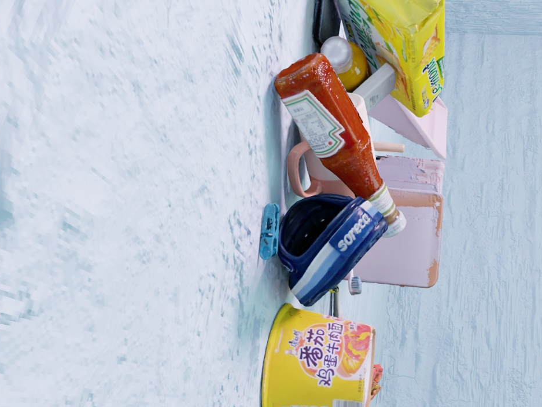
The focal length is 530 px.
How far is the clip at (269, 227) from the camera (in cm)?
51.5
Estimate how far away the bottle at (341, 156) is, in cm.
54.0
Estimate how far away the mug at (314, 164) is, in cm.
60.7
